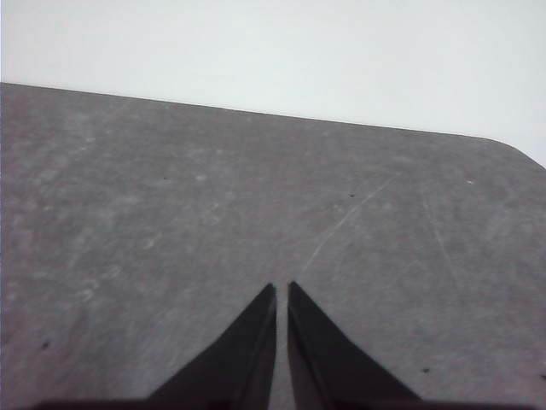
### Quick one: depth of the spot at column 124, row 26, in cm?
60.6 cm.

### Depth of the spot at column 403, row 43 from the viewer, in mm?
642 mm.

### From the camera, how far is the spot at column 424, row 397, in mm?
254 mm.

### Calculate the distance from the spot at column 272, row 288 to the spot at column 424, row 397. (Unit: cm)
19.1 cm.

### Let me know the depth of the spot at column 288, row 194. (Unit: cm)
45.7 cm.

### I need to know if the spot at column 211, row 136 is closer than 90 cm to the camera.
Yep.

